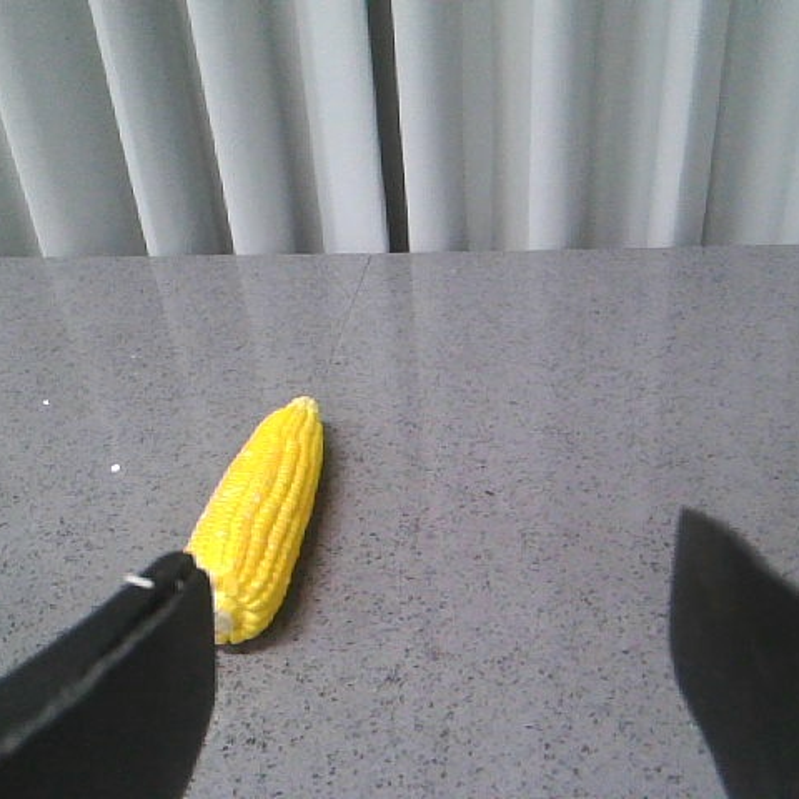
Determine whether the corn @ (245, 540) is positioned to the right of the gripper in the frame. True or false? false
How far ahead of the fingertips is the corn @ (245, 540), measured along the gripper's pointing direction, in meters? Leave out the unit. 0.225
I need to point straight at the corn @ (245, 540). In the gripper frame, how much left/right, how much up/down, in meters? 0.089 left, 0.128 down
